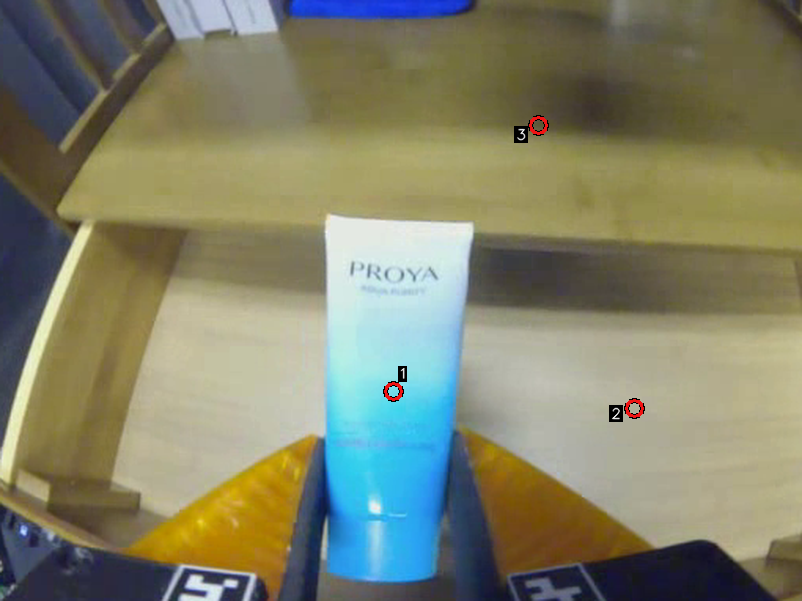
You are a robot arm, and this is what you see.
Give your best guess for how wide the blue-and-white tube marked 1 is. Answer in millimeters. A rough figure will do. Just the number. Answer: 33
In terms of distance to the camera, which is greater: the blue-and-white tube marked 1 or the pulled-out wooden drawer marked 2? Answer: pulled-out wooden drawer
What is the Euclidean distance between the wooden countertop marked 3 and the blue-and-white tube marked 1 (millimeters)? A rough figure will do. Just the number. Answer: 192
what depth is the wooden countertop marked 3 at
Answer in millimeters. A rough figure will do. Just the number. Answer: 254
